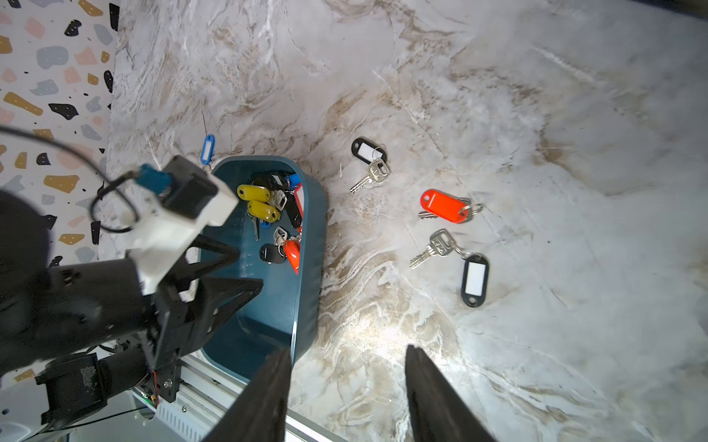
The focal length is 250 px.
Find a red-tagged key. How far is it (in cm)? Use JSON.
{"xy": [445, 207], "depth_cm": 25.8}
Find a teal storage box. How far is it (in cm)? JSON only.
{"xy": [309, 244], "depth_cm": 26.9}
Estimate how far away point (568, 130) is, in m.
0.221
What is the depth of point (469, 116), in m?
0.255
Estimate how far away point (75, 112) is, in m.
0.561
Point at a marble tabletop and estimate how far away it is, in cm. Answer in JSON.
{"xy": [575, 154], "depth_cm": 21.8}
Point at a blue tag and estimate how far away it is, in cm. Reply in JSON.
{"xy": [207, 148], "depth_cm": 42.0}
